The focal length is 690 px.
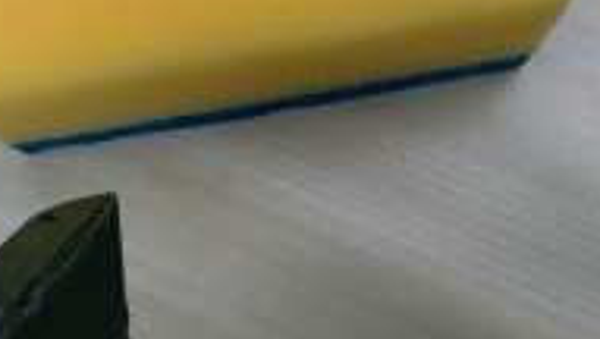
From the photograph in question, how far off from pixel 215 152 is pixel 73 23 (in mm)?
41

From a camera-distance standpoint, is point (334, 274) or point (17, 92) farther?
point (334, 274)

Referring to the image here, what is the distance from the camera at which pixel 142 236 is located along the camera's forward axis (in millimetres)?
143

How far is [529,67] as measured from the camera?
148 mm

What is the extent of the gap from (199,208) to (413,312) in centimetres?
4.9

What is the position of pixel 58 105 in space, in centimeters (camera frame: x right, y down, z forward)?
(-4.3, -1.2, 12.4)

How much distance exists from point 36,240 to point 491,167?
3.74 inches

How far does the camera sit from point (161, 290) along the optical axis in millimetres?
140

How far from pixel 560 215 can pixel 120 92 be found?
0.091 m

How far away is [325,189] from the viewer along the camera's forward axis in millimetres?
144

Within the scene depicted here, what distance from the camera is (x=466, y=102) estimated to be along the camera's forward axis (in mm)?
147

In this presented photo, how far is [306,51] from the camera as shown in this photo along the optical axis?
120 millimetres

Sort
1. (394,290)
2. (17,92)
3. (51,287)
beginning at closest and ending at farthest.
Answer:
(51,287) → (17,92) → (394,290)

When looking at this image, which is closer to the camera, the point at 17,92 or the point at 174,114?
the point at 17,92

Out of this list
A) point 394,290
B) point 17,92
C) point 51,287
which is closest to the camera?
point 51,287

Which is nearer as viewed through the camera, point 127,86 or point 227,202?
point 127,86

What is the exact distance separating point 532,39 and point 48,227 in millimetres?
96

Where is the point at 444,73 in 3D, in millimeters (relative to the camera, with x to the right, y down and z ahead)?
(30, -20, 144)

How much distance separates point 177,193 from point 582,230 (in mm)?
85

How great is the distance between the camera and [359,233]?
0.463 feet

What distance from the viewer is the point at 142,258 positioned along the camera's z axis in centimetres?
14.2

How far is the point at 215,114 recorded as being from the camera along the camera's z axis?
14.3cm

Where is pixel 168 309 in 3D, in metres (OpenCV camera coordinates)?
(-0.027, 0.029, 0.139)
